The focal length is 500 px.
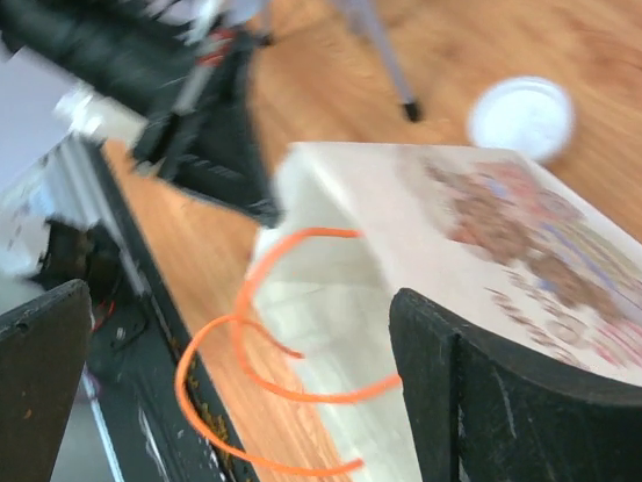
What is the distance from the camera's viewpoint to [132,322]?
62.7 centimetres

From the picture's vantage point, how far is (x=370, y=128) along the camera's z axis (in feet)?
2.041

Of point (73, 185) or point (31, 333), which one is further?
point (73, 185)

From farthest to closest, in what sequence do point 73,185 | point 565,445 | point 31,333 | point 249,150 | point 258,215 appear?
point 73,185
point 258,215
point 249,150
point 31,333
point 565,445

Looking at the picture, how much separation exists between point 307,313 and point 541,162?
293 millimetres

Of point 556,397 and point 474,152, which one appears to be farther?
point 474,152

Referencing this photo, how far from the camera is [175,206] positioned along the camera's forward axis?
68.1 cm

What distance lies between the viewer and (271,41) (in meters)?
0.732

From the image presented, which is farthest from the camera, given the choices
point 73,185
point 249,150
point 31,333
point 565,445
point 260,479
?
point 73,185

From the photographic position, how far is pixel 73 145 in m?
0.803

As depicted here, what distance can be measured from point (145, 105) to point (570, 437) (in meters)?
0.261

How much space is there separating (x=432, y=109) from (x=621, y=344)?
369mm

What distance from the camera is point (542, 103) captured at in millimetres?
515

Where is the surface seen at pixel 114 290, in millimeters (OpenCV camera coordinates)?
(-279, 67, 643)

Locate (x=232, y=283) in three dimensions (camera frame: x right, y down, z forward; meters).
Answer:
(-0.110, 0.053, 0.607)

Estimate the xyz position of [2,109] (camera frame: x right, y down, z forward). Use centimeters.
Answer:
(-49.8, -20.6, 71.7)

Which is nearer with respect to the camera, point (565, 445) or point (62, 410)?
point (565, 445)

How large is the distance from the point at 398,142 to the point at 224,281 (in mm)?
270

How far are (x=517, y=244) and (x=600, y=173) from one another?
0.773 ft

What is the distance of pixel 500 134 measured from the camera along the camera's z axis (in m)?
0.519

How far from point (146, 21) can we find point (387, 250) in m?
0.182

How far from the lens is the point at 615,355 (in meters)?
0.296

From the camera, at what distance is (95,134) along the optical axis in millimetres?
500
